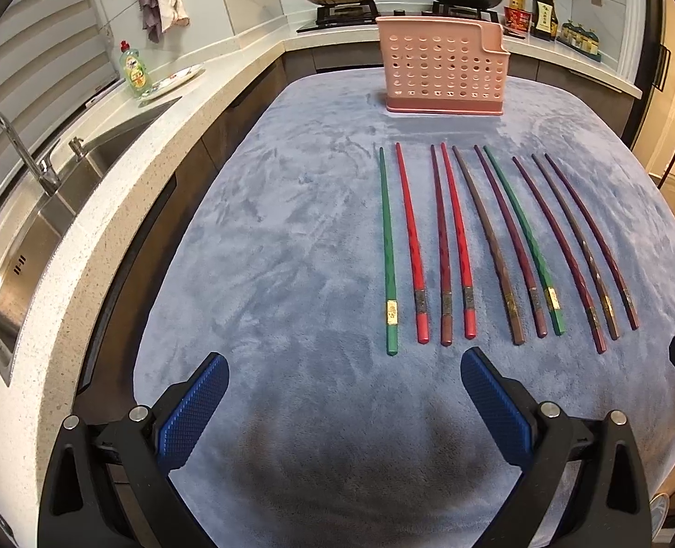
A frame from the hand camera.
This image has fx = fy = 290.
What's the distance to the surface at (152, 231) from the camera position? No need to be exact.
12 inches or so.
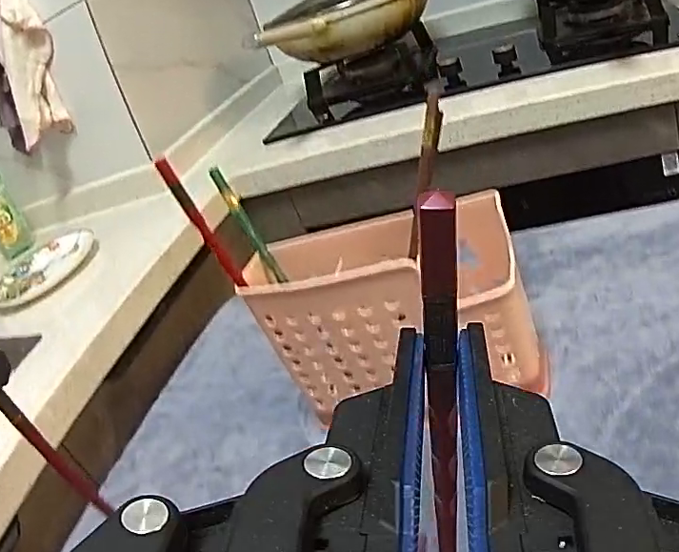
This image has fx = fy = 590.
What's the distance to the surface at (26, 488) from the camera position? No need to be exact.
19 inches or so.
